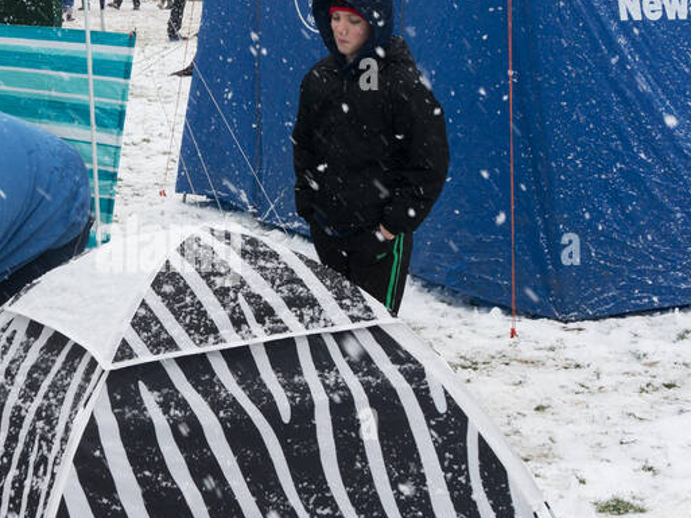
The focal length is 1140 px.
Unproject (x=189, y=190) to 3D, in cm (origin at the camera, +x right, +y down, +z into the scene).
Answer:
(-126, -56, 914)

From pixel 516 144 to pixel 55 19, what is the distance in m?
7.84

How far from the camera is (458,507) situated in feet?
9.74

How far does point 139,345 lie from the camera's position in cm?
266

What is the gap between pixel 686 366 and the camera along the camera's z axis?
226 inches

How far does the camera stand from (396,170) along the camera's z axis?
4.28m

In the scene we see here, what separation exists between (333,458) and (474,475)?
1.33ft

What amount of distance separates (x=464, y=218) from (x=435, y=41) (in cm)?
101

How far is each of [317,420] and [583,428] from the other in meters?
2.31

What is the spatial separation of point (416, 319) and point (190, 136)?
3.43 m

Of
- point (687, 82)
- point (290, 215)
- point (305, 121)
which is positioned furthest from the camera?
point (290, 215)

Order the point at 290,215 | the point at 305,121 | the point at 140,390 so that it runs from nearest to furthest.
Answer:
the point at 140,390 → the point at 305,121 → the point at 290,215

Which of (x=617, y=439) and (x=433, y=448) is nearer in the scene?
(x=433, y=448)

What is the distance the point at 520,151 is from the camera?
628 cm

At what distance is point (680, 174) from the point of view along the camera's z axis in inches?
259

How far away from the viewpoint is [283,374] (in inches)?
111

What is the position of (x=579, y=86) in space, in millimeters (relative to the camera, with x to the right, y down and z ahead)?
(1199, -894, 6260)

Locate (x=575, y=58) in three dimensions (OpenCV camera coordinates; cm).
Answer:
(117, -104, 624)

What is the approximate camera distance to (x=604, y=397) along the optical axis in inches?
206

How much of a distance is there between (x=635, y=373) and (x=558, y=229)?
994 mm

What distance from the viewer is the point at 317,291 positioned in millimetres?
2969

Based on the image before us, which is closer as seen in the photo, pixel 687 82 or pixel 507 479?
pixel 507 479

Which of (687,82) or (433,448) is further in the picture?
(687,82)
